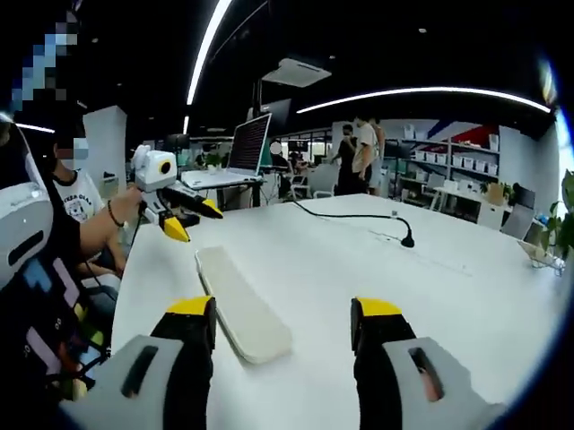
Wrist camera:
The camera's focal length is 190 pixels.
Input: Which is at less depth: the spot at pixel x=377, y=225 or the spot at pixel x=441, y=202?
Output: The spot at pixel x=377, y=225
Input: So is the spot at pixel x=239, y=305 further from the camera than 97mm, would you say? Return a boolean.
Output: True
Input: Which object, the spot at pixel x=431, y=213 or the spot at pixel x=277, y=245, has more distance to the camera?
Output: The spot at pixel x=431, y=213
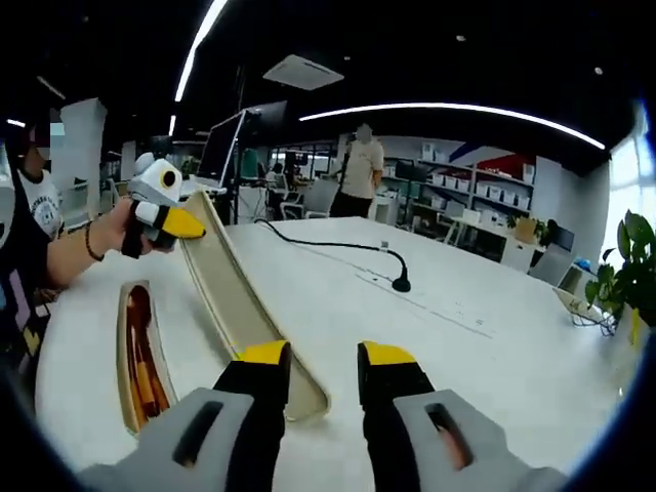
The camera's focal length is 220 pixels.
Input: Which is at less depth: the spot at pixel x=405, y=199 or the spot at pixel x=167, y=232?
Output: The spot at pixel x=167, y=232
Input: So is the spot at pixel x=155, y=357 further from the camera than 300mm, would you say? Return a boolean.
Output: False
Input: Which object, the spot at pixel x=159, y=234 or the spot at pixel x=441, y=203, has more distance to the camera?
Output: The spot at pixel x=441, y=203
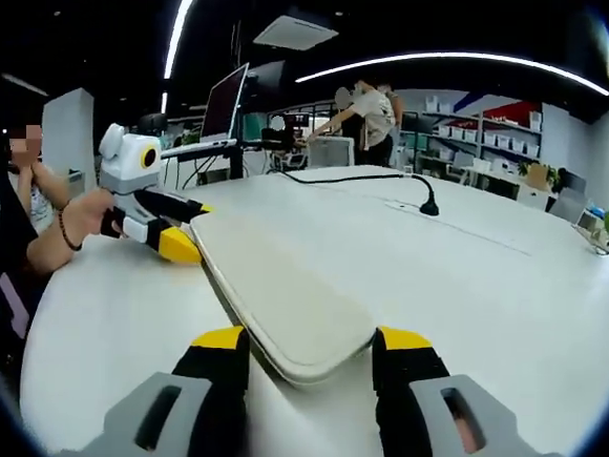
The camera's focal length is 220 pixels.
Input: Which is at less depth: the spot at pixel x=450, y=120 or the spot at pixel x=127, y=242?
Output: The spot at pixel x=127, y=242
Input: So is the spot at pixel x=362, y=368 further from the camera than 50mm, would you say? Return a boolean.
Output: True
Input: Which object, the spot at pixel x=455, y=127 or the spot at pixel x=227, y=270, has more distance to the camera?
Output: The spot at pixel x=455, y=127
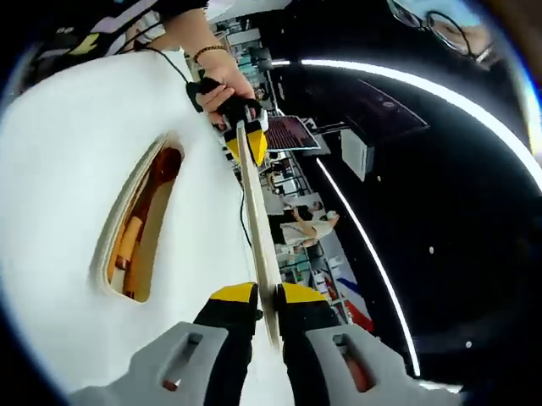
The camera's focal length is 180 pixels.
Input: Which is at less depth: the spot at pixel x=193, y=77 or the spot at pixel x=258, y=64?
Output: The spot at pixel x=193, y=77
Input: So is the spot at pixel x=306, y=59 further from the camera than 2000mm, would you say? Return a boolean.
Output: True
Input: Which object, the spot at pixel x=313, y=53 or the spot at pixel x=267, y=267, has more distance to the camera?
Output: The spot at pixel x=313, y=53
